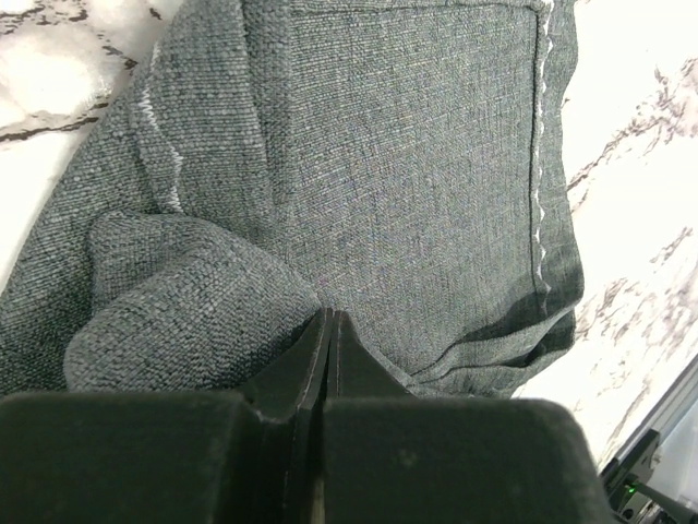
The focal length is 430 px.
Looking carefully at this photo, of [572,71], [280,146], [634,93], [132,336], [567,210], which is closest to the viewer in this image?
[132,336]

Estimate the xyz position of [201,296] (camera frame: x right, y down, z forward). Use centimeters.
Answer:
(-3.4, 0.6, 9.5)

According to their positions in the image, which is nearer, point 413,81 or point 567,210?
point 413,81

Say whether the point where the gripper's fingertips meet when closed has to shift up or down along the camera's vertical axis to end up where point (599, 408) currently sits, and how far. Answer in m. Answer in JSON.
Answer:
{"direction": "down", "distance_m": 0.102}

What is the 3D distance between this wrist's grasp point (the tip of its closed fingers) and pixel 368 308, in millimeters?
19

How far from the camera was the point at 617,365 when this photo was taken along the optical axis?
14.27 inches

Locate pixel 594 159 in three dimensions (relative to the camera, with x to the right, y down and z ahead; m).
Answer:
(0.144, -0.064, 0.251)

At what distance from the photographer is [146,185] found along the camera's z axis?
0.10 meters

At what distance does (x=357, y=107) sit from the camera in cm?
14.0

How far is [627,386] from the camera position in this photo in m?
0.39

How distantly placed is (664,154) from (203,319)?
362 millimetres

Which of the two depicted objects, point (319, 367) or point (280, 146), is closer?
point (319, 367)

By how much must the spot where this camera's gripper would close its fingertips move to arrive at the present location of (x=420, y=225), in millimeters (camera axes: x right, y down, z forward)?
(34, -35, 21)

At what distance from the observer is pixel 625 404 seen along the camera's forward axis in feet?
1.32

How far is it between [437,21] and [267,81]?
75 millimetres

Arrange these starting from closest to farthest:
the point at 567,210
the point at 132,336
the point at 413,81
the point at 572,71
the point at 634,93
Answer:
the point at 132,336 → the point at 413,81 → the point at 572,71 → the point at 567,210 → the point at 634,93

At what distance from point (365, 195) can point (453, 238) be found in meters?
0.05

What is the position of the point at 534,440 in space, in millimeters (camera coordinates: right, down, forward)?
(14, 13, 31)

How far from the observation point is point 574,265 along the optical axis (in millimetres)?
244

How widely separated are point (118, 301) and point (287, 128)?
6.6 cm

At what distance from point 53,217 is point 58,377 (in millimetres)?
38

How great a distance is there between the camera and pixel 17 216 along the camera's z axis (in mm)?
94

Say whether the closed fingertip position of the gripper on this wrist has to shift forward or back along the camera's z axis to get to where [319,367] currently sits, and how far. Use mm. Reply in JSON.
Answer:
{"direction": "back", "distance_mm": 55}

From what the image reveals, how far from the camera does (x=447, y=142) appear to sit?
0.554 ft

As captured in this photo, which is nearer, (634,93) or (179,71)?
(179,71)

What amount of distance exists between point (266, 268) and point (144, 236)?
1.17 inches

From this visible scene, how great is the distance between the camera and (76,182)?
3.79 inches
